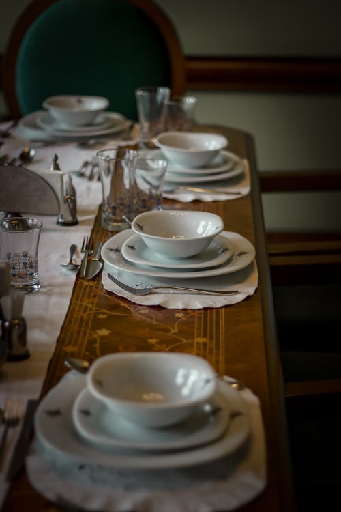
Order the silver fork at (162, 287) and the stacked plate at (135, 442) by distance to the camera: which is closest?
stacked plate
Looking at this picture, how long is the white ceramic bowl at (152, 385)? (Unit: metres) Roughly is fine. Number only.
0.15
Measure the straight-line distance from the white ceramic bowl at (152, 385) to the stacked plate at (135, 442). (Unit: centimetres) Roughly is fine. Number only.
9
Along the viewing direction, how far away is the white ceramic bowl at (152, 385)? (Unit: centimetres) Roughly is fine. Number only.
132
